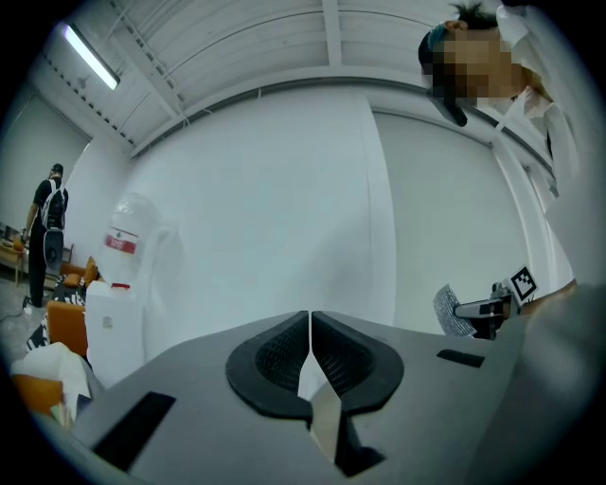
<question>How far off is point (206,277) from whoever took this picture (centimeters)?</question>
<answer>Around 56 cm.</answer>
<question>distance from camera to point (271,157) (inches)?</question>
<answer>Around 27 in.</answer>
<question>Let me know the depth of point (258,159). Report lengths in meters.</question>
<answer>Around 0.71 m.</answer>
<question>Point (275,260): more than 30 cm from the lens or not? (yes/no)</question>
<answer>Yes.</answer>
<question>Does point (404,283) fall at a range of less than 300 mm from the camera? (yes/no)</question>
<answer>No.</answer>
